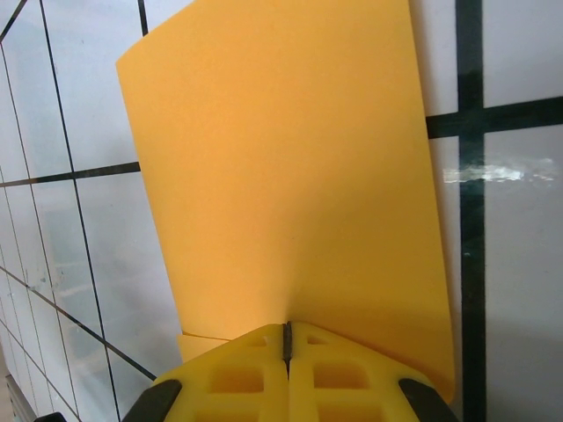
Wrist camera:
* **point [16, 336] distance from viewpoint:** 17.6 inches
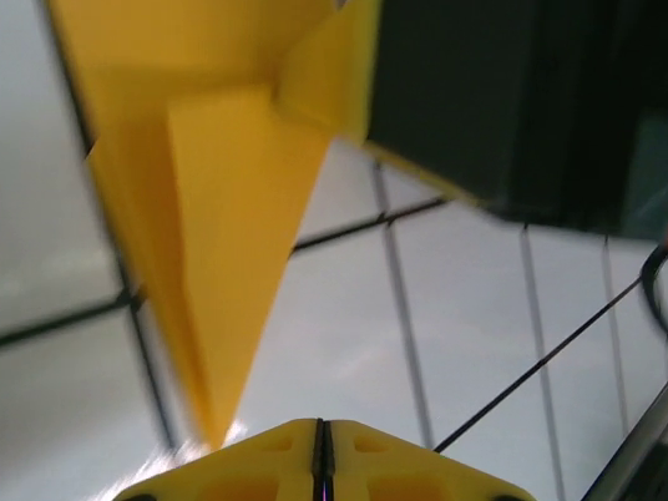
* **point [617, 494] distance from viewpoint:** 13.1 inches
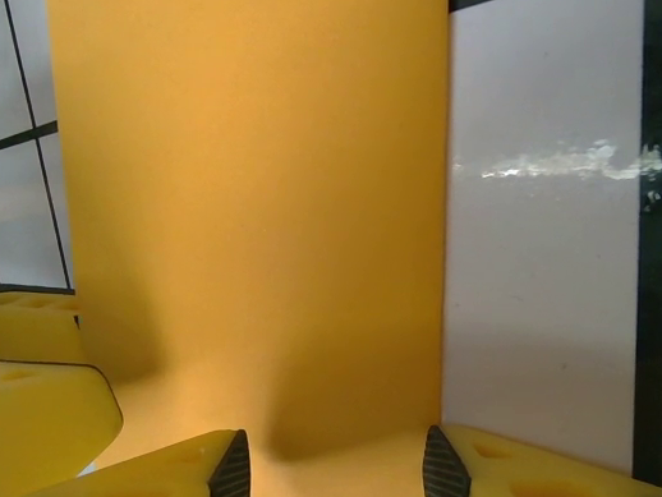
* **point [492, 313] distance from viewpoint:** 3.2 inches
